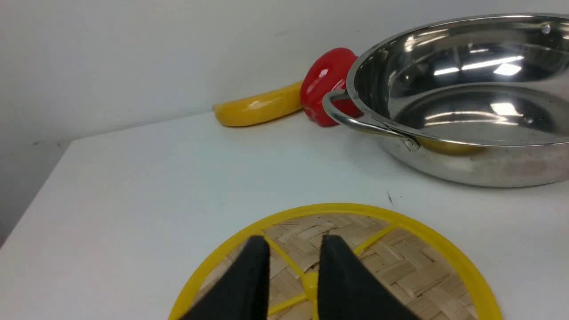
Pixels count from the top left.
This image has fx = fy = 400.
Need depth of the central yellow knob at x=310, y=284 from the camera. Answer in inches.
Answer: 11.4 in
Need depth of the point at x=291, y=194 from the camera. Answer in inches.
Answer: 16.1 in
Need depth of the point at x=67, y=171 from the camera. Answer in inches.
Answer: 20.0 in
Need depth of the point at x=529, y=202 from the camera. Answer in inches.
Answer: 13.9 in
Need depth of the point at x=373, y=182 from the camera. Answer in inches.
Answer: 16.0 in
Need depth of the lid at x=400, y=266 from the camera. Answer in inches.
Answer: 11.5 in
